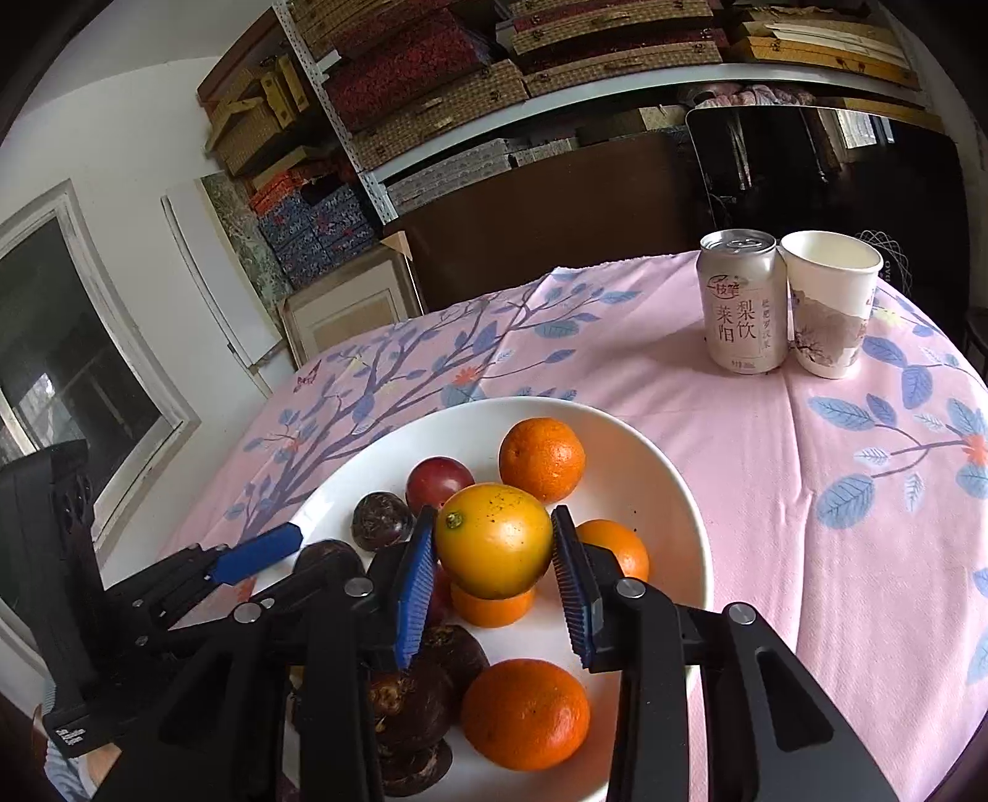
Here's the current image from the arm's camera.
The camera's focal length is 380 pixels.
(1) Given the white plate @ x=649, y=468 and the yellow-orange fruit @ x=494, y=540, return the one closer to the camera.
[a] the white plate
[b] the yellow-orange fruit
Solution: b
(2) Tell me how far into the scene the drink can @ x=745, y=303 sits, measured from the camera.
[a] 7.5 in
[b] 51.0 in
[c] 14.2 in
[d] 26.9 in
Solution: a
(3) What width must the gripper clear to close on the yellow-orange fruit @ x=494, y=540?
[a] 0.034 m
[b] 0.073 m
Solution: a
